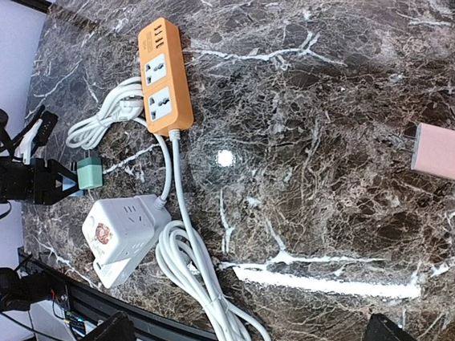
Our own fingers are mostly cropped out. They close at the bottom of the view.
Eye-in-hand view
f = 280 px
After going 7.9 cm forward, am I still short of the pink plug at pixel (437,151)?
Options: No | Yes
Yes

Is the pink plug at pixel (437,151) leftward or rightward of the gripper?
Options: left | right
right

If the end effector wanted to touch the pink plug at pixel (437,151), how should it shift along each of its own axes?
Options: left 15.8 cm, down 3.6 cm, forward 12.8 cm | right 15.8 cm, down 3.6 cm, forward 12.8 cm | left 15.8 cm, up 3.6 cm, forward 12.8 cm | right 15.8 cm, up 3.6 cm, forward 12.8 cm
right 15.8 cm, up 3.6 cm, forward 12.8 cm

